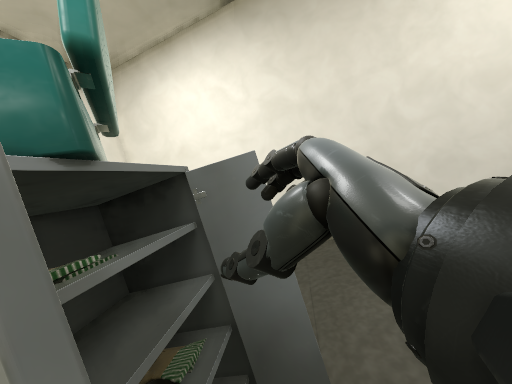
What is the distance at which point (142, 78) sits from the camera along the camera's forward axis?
2762mm

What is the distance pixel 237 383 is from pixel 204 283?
432 millimetres

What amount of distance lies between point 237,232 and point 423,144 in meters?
2.570

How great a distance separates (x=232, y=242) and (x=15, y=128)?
1.916 feet

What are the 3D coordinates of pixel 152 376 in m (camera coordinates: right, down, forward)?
(-0.324, 0.578, 0.594)

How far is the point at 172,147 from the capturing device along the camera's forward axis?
2.780m

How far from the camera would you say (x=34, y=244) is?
78 mm

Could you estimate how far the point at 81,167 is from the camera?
365 mm

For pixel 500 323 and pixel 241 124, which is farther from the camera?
pixel 241 124

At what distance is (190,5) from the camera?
90.64 inches

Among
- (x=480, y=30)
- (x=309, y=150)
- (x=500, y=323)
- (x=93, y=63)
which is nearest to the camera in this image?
(x=500, y=323)

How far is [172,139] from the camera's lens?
2767 mm

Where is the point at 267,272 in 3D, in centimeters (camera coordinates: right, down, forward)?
(0.6, 4.5, 10.6)

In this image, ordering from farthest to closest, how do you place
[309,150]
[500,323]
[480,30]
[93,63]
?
1. [480,30]
2. [93,63]
3. [309,150]
4. [500,323]

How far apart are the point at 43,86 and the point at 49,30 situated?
3046 millimetres

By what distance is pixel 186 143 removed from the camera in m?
2.732

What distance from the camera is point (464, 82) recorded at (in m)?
2.049

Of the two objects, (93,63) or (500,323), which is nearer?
(500,323)

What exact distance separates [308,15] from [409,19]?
1098 mm

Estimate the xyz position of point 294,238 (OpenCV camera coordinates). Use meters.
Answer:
(0.018, 0.022, 0.089)

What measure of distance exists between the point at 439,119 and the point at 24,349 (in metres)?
3.093

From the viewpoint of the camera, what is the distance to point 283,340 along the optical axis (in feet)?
2.402

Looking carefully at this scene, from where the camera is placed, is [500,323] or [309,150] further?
[309,150]
